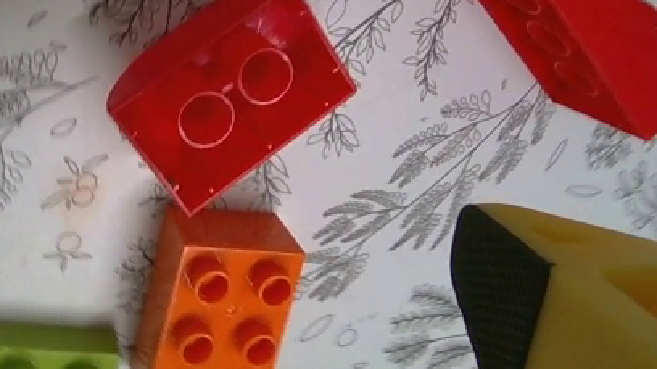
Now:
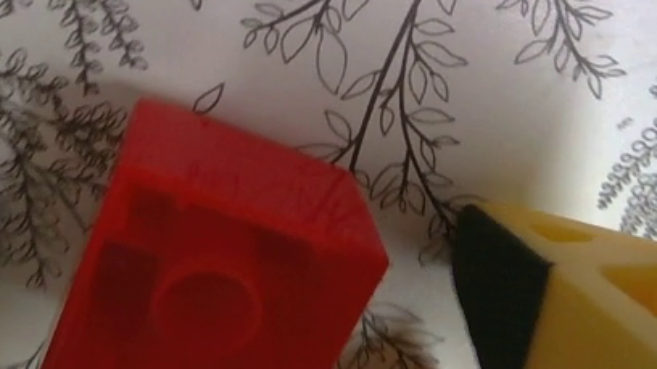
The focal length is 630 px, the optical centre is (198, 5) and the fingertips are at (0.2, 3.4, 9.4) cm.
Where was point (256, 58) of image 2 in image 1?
out of view
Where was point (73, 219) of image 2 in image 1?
[166, 14]
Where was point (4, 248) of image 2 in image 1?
[115, 8]
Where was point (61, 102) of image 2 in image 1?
out of view
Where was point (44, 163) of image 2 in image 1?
out of view
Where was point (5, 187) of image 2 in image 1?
out of view
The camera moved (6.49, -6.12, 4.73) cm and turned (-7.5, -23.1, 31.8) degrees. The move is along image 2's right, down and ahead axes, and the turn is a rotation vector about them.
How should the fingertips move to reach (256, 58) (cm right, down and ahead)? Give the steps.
Match in image 1: out of view, so can't triangulate
Estimated depth ≈ 8.7 cm
Right of the camera = (x - centre x) × depth / focal length = (256 - 198) × 8.7 / 630 = 0.8 cm
Down from the camera = (y - centre y) × depth / focal length = (58 - 5) × 8.7 / 630 = 0.7 cm
From the fingertips = (right, down, depth) - fingertips = (0.8, 0.7, 8.7) - (0.2, 3.4, 9.4) = (0.6, -2.7, -0.7) cm
Between the fingers? no
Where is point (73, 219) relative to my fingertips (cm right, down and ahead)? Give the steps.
Match in image 1: (166, 14)
Lens distortion: small
Without the rotation = (166, 14) rotated by (7.5, 23.1, -31.8) degrees = (403, -124)
Parallax in y = -124 - 219 = -343 px
Pixels from centre = -124 - 5 = -129 px
Depth = (focal length × move down - pixels from centre × move ahead) / parallax = (630 × (-6.12) - (-129) × 4.73) / (-343) = (-3855.6 - (-610.17)) / (-343) = -3245.43 / (-343) = 9.5 cm
Right of the camera = (x - centre x) × depth / focal length = (73 - 198) × 9.5 / 630 = -1.9 cm
Down from the camera = (y - centre y) × depth / focal length = (219 - 5) × 9.5 / 630 = 3.2 cm
From the fingertips = (right, down, depth) - fingertips = (-1.9, 3.2, 9.5) - (0.2, 3.4, 9.4) = (-2.1, -0.2, 0.1) cm
Between the fingers? maybe
